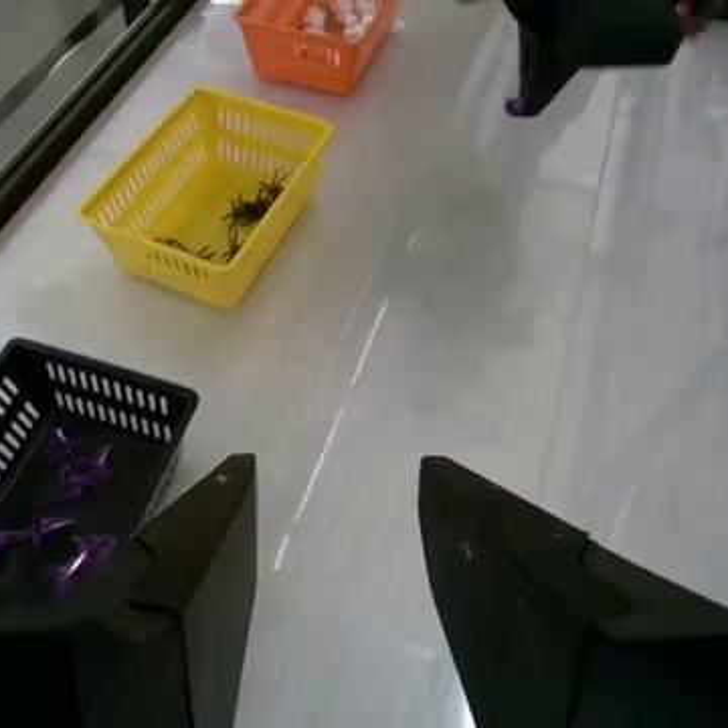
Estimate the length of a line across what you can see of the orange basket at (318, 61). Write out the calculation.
True size ~ 10.8 cm
Edges: (247, 47), (377, 47)
Size in the image = 377 - 247 = 130 px
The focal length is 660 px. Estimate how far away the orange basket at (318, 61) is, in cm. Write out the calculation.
Distance from the camera = focal length * true size / size in the image = 660 * 10.8 / 130 = 54.8 cm
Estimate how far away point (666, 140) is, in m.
0.511
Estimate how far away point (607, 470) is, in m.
0.360
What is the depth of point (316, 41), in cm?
51.8
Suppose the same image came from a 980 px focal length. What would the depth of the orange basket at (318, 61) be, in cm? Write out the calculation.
Distance from the camera = focal length * true size / size in the image = 980 * 10.8 / 130 = 81.4 cm
